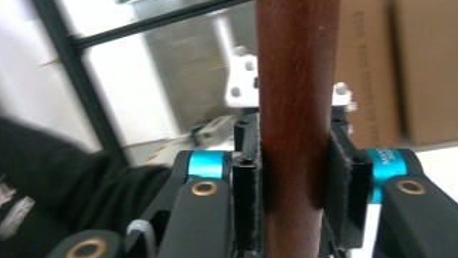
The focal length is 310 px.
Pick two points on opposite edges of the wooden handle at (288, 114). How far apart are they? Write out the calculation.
Actual size ≈ 1.8 cm
Edges: (261, 114), (329, 114)
Size in the image = 329 − 261 = 68 px
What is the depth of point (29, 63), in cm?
242.2
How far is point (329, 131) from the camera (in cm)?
8.7
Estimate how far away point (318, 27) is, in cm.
7.1
